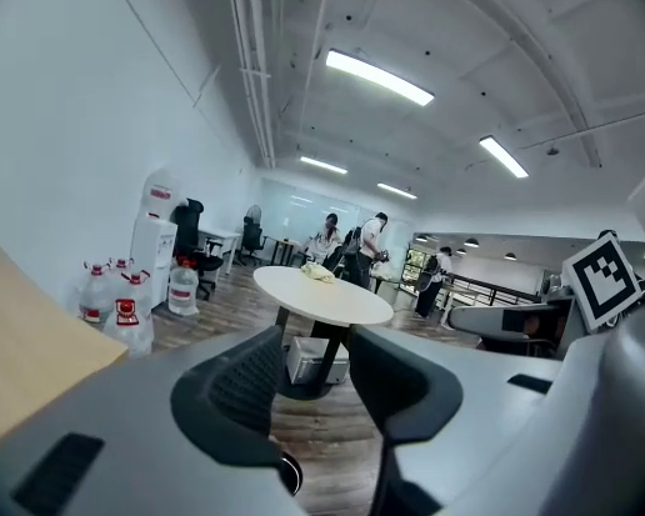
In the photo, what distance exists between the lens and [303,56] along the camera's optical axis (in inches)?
85.24

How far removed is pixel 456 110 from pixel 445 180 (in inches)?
118.30

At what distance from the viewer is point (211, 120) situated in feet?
6.649

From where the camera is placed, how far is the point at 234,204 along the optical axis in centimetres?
432.9

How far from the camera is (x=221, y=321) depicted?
6.255ft

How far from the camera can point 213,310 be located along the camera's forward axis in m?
2.067

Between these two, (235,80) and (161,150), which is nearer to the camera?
(161,150)

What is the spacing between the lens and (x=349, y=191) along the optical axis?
5.597m

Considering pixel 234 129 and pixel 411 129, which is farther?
pixel 411 129

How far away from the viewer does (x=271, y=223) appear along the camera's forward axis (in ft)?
18.143

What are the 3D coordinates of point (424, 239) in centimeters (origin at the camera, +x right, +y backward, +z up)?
(321.0, -563.5, 53.7)

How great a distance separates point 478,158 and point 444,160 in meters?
0.855

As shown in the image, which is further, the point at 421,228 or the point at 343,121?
the point at 421,228

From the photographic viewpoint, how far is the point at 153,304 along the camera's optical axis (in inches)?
60.95

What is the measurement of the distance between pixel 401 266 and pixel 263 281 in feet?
18.137

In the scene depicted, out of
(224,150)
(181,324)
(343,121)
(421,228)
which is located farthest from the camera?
(421,228)

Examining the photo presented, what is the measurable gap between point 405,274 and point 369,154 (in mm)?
3870

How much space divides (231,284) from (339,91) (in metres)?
4.084

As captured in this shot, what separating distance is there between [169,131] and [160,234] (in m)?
1.048

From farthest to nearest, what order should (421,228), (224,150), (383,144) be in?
(421,228) > (383,144) > (224,150)

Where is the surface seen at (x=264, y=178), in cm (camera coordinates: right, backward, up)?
(-178.2, -536.8, 243.0)

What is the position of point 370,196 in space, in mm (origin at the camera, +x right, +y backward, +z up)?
(1510, -5657, 1885)

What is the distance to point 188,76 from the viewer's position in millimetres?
1165
